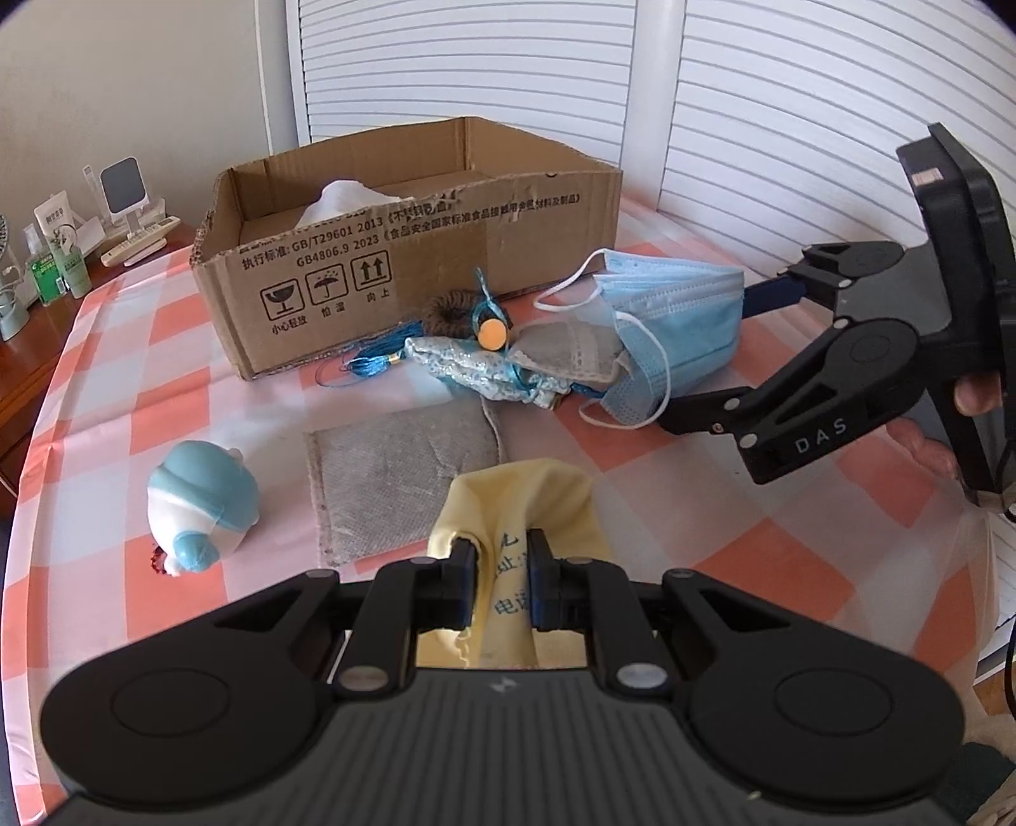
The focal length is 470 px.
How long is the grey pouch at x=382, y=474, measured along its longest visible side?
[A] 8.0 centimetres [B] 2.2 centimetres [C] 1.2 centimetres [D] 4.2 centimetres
[A] 8.0 centimetres

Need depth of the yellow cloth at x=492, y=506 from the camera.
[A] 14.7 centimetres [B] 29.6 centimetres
[A] 14.7 centimetres

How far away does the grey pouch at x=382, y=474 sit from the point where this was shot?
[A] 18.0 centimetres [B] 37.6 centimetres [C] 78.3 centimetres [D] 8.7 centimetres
[A] 18.0 centimetres

